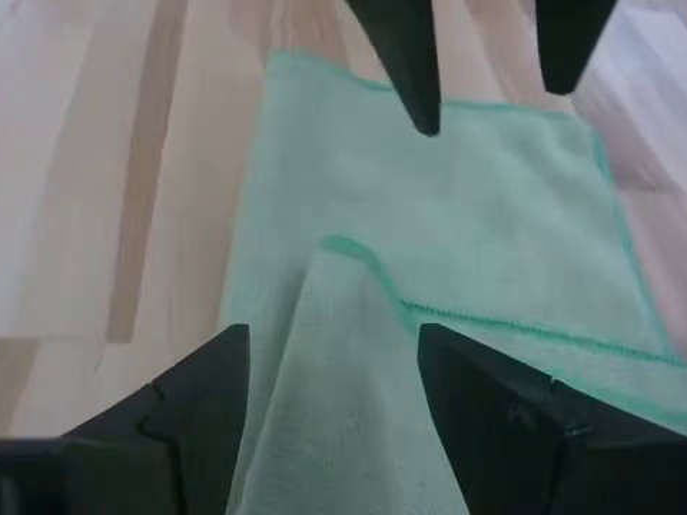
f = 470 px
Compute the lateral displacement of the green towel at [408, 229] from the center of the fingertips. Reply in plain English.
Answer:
1.5 inches right, roughly.
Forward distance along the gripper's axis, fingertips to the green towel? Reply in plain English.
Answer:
3.6 inches ahead.
